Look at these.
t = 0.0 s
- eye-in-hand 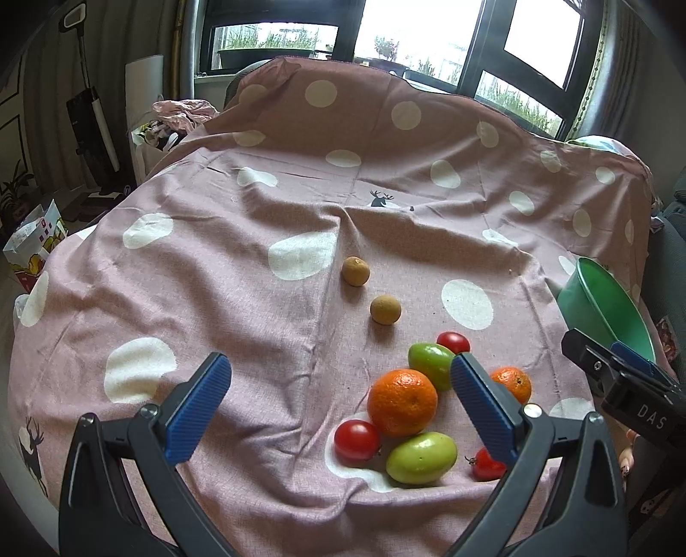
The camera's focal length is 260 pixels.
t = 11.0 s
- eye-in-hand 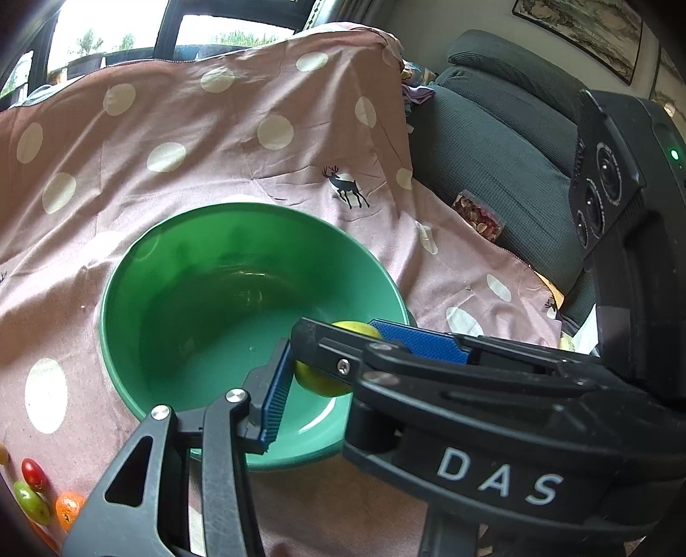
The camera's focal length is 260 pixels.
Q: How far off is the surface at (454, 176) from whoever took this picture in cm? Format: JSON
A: {"answer_cm": 53.5}
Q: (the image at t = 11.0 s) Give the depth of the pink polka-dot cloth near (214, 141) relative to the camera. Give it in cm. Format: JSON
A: {"answer_cm": 36.0}
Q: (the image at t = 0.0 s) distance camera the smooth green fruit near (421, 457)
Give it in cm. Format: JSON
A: {"answer_cm": 12.0}
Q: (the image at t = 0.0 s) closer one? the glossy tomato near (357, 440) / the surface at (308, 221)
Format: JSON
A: {"answer": "glossy tomato near (357, 440)"}
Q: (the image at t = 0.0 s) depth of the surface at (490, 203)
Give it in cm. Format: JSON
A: {"answer_cm": 43.2}
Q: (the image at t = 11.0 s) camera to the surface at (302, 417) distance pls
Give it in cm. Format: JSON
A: {"answer_cm": 17.3}
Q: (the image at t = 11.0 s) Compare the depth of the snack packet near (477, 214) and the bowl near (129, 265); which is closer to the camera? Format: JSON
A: {"answer": "bowl"}
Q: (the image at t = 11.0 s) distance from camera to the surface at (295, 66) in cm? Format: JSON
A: {"answer_cm": 39.6}
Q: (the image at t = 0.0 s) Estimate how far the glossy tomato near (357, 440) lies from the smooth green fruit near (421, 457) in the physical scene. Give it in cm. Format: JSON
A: {"answer_cm": 3.9}
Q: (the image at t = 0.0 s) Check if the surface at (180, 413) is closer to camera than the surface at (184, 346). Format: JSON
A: {"answer": true}
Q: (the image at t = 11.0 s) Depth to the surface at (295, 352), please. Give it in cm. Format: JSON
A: {"answer_cm": 9.8}
